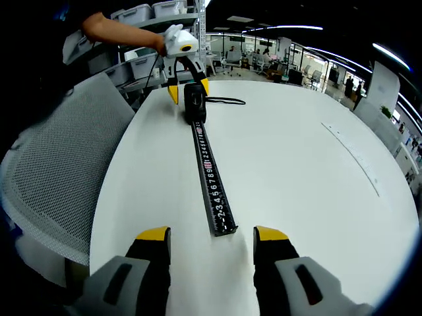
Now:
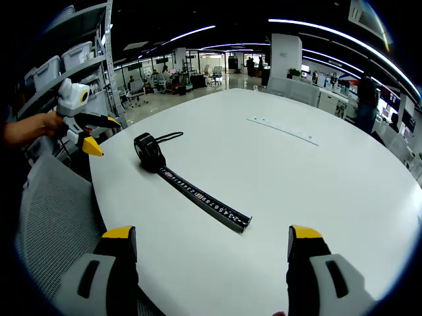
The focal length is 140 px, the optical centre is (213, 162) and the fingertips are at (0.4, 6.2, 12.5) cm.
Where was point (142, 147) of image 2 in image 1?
[187, 93]
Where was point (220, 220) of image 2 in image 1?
[205, 204]
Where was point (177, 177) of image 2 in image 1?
[204, 136]
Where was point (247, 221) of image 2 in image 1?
[230, 228]
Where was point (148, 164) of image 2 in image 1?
[188, 113]
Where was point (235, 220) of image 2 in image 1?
[218, 216]
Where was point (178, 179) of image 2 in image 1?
[203, 138]
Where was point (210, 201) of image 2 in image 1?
[214, 176]
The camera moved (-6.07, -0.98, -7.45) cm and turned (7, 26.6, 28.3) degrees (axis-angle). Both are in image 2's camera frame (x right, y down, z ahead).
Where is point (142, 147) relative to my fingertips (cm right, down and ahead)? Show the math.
In image 1: (187, 93)
Lens distortion: small
Corrected for the turn = (187, 93) rotated by (-7, -26.6, -28.3) degrees = (77, 140)
Shift in x = 77 - 142 = -65 px
Pixels from centre = 77 - 213 = -136 px
Depth = (focal length * move right - pixels from centre * move ahead) / shift = (140 * (-6.07) - (-136) * (-7.45)) / (-65) = (-849.8 - 1013.2) / (-65) = -1863 / (-65) = 28.7 cm
Right of the camera ≈ -16.2 cm
Down from the camera ≈ -3.5 cm
Offset = (right, down, depth) - fingertips = (-16.2, -3.5, 28.7) - (0.4, 6.2, 12.5) = (-16.6, -9.7, 16.2) cm
Between the fingers? no
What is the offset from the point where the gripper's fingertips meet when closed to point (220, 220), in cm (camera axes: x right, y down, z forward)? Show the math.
In image 1: (205, 204)
Lens distortion: small
Corrected for the turn = (205, 204) rotated by (-7, -26.6, -28.3) degrees = (164, 245)
Shift in x = 164 - 220 = -56 px
Pixels from centre = 164 - 213 = -49 px
Depth = (focal length * move right - pixels from centre * move ahead) / shift = (140 * (-6.07) - (-49) * (-7.45)) / (-56) = (-849.8 - 365.05) / (-56) = -1214.85 / (-56) = 21.7 cm
Right of the camera ≈ 1.2 cm
Down from the camera ≈ 9.7 cm
Offset = (right, down, depth) - fingertips = (1.2, 9.7, 21.7) - (0.4, 6.2, 12.5) = (0.8, 3.5, 9.2) cm
Between the fingers? no
